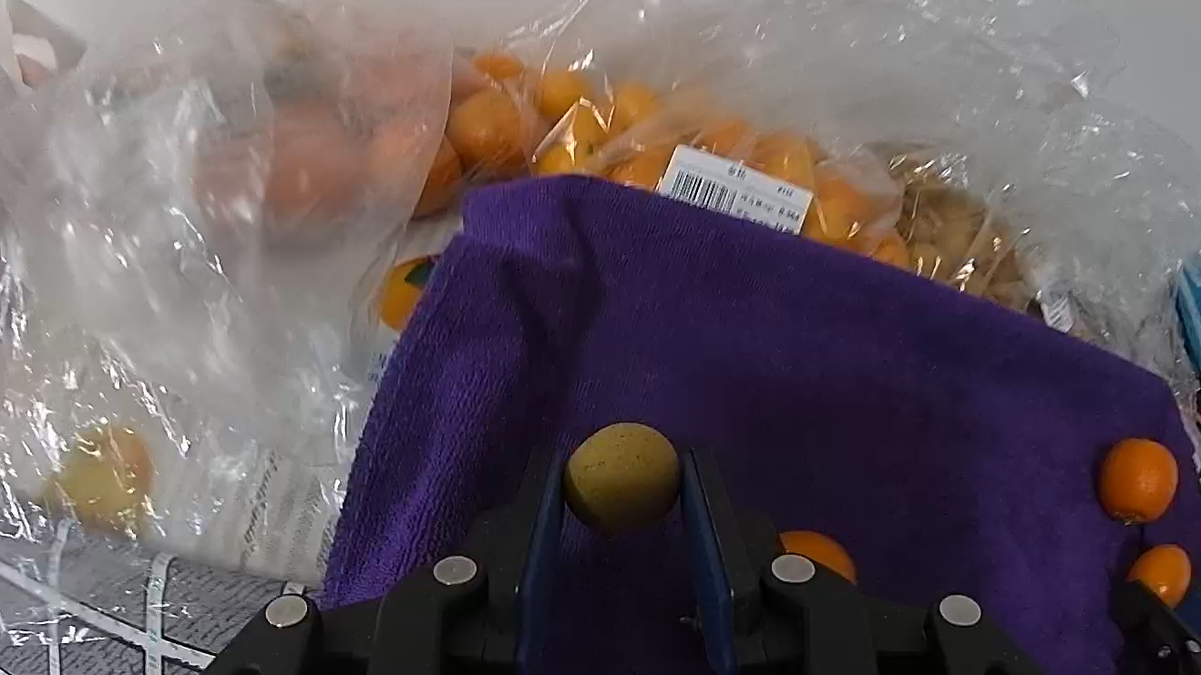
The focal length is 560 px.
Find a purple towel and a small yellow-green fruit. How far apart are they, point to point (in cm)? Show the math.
Purple towel: pixel (905, 418), depth ≈ 18.6 cm
Small yellow-green fruit: pixel (621, 479), depth ≈ 10.8 cm
Offset in the image plane ≈ 10.5 cm
Depth offset = 18.6 - 10.8 = 7.8 cm
Straight-line distance = √(offset in the image plane² + depth offset²) = √(10.5² + 7.8²) = 13.1 cm
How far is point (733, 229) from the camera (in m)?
0.19
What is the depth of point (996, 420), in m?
0.19
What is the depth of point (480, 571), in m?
0.08
